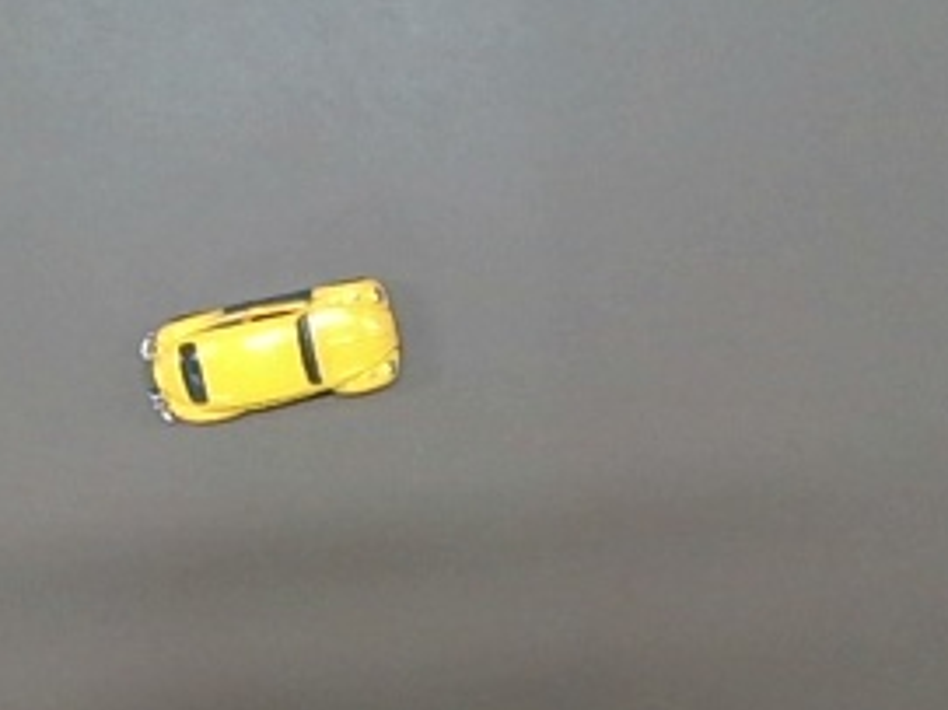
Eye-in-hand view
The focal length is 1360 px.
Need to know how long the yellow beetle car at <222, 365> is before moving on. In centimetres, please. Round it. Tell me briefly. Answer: Around 11 cm long.
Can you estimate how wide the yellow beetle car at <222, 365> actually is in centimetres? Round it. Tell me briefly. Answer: The yellow beetle car at <222, 365>: about 5 cm.
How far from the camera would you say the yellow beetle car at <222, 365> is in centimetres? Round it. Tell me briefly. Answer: 57 cm or so.
